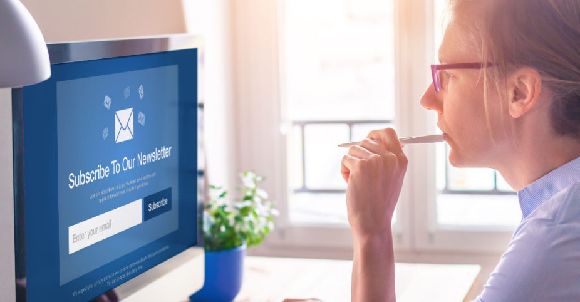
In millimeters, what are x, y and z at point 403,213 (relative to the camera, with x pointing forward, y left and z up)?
(2872, -477, -263)

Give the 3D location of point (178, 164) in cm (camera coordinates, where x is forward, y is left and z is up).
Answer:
(149, 24, -3)

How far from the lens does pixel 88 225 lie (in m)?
1.16

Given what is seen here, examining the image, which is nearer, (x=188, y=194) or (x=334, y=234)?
(x=188, y=194)

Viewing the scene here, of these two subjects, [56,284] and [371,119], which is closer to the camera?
[56,284]

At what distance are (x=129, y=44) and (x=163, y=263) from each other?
48 centimetres

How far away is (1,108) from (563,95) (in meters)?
0.80

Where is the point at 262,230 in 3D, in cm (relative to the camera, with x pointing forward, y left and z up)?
(192, 8, -22)

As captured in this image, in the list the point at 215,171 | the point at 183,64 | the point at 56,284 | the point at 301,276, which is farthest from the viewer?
the point at 215,171

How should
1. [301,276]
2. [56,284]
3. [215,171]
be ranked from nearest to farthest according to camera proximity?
[56,284], [301,276], [215,171]

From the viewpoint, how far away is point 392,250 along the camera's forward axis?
1.10 metres

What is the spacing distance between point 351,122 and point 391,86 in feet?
0.78

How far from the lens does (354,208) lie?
112cm

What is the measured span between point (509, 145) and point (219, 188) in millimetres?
1044

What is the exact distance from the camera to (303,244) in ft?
9.80

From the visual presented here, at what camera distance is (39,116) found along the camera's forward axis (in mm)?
1013

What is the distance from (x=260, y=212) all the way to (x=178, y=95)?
2.03ft

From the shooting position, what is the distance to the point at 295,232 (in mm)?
2994

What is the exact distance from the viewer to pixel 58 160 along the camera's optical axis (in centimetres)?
107

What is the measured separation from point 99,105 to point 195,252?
55 cm

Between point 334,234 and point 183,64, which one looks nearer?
point 183,64

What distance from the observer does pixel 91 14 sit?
1.66 metres

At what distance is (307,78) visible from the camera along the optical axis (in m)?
2.93
